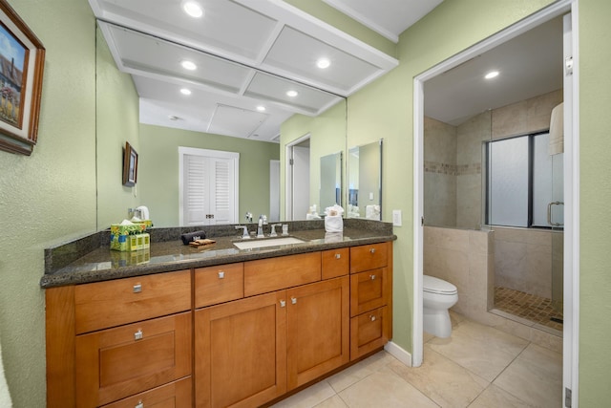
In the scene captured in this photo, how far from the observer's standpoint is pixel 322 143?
7.29 ft

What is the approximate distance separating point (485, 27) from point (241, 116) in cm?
167

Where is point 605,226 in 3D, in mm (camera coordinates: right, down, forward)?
(1232, 94, 891)

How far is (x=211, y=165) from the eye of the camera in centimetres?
162

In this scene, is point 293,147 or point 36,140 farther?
point 293,147

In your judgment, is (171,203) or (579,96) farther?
(171,203)

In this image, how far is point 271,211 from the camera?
1870mm

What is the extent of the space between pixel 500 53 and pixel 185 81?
8.24 feet

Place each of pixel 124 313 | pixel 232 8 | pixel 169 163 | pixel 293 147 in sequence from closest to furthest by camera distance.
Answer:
pixel 124 313 < pixel 232 8 < pixel 169 163 < pixel 293 147

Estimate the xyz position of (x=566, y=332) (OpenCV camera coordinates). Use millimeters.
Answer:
(1206, 595, 1003)

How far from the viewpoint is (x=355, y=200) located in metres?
2.15

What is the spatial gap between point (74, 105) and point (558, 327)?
12.2ft

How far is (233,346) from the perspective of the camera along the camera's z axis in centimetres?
110

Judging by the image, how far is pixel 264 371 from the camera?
1.19m

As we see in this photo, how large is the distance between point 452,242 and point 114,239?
9.91 ft

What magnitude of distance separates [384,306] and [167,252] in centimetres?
157

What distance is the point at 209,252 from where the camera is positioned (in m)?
1.15

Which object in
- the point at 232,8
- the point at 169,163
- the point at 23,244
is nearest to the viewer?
the point at 23,244

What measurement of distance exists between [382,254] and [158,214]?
1.63 m

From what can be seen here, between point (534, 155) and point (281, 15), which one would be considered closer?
point (281, 15)

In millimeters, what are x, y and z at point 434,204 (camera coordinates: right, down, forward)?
(1833, 14, 3076)

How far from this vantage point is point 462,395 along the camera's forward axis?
1.35 m

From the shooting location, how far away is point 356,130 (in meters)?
2.10
